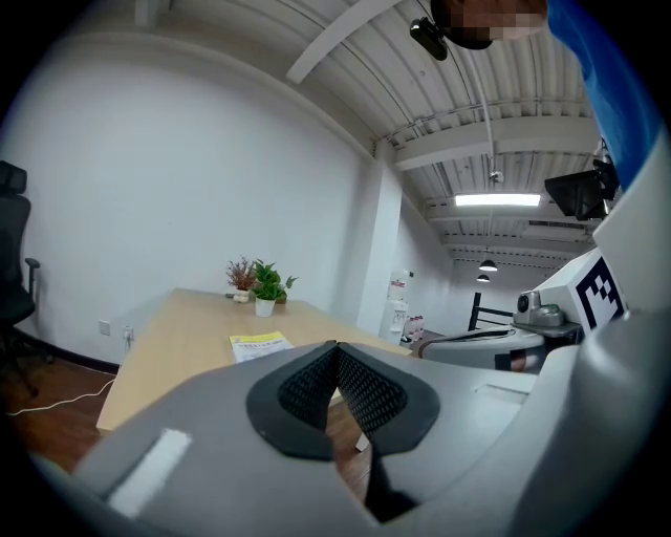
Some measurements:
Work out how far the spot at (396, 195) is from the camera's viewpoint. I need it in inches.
78.1
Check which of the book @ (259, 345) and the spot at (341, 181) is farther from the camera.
spot at (341, 181)
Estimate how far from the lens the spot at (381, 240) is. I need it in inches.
70.2
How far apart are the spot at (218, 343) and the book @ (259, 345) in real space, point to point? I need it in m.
0.135
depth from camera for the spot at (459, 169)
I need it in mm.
1868
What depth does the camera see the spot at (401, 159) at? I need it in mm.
1804
